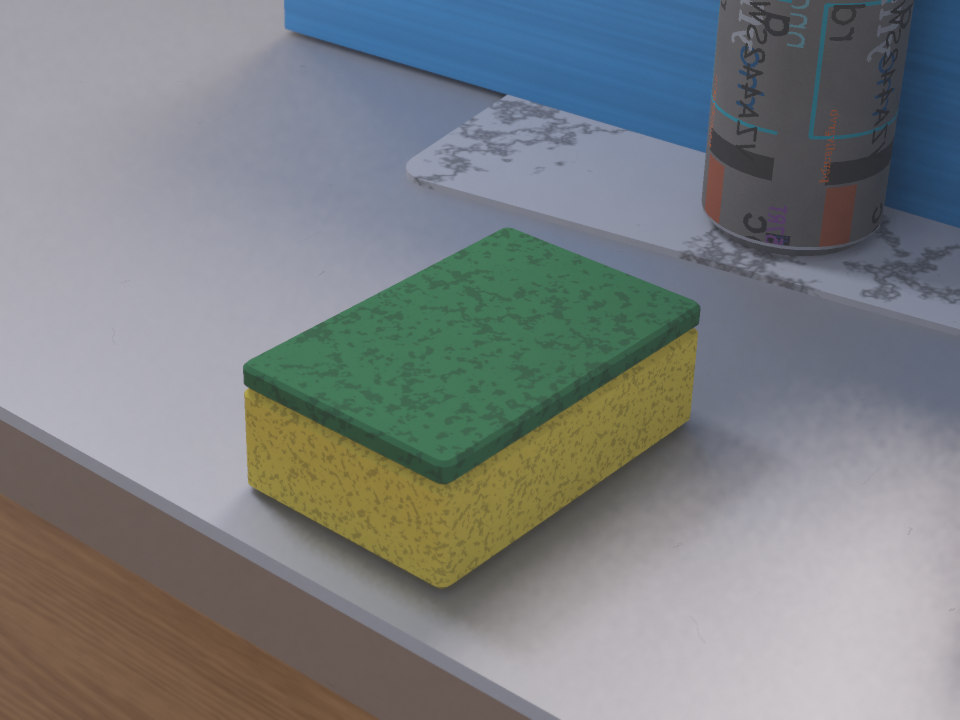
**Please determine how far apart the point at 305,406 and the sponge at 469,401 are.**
About 0.036 m

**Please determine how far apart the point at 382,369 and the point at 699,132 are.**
About 0.215 m

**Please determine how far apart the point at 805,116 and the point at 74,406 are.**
About 0.211 m

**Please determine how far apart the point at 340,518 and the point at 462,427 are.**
About 0.039 m

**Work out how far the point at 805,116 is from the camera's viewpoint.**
About 0.529 m

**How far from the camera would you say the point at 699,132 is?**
About 0.613 m

